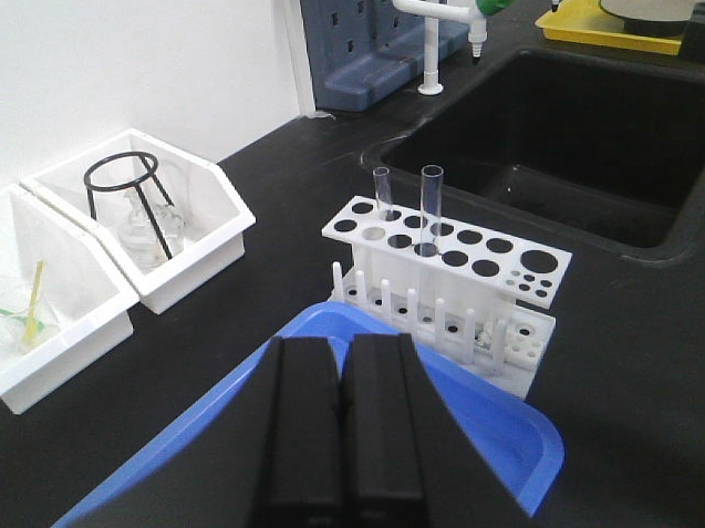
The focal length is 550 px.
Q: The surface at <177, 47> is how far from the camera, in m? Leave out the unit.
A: 0.724
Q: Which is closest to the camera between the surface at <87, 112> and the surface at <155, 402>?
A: surface at <155, 402>
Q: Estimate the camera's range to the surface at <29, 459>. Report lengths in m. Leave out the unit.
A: 0.480
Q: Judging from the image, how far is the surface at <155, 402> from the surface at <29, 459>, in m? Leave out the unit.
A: 0.112
